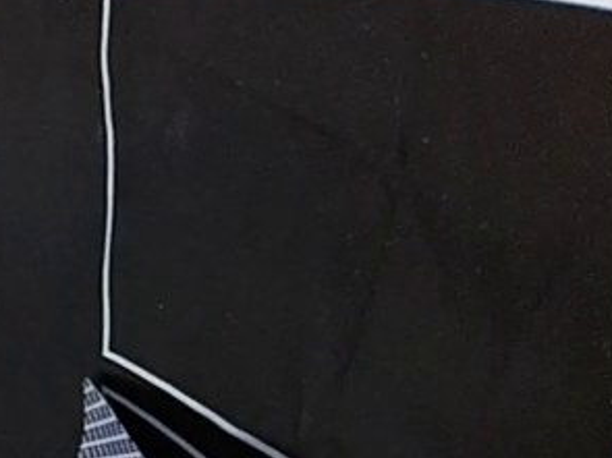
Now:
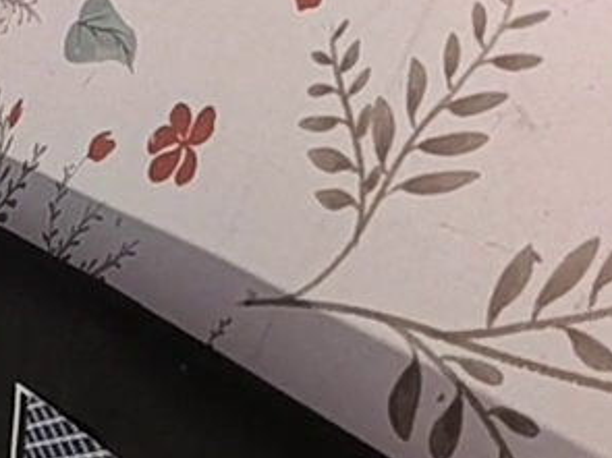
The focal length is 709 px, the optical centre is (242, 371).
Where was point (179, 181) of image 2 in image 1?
out of view
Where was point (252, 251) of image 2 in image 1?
out of view
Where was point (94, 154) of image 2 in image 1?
out of view
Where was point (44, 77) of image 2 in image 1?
out of view
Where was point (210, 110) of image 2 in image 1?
out of view
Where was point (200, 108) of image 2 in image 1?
out of view
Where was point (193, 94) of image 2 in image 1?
out of view
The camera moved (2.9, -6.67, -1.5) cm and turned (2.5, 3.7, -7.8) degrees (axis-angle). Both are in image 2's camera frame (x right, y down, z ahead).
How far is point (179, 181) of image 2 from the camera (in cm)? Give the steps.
Match in image 1: out of view, so can't triangulate
Depth by eye ≈ 12.2 cm
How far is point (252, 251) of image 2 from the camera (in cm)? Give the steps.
Match in image 1: out of view, so can't triangulate
Depth by eye ≈ 11.0 cm
